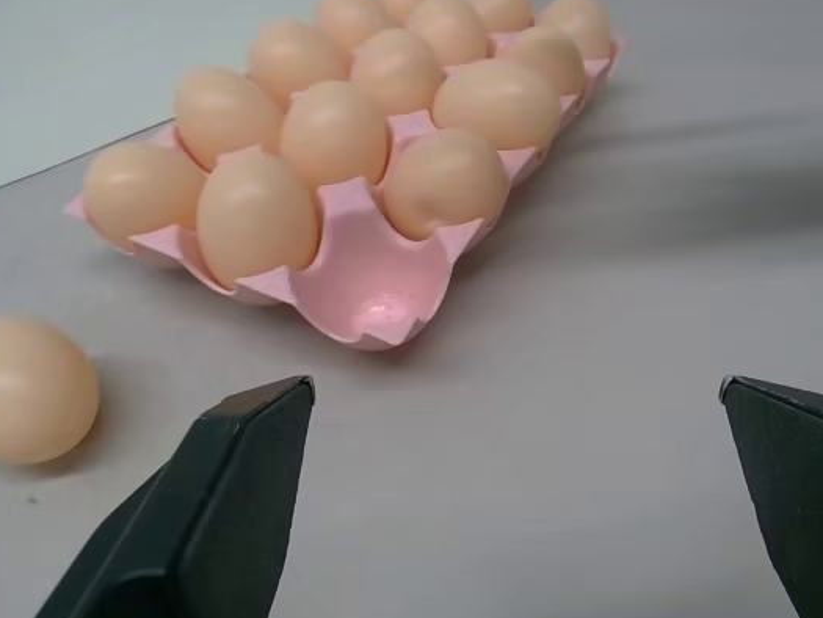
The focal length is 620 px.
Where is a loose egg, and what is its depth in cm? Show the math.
Location: (21, 388)
Edge pixels: (29, 319), (29, 465)
Span in the image = 465 - 319 = 146 px
Physical span: about 4.1 cm
Distance from the camera = focal length * physical span / span in the image = 620 * 4.1 / 146 = 17.4 cm
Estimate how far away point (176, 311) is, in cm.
22.0
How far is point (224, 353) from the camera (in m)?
0.208
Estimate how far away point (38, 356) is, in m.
0.167
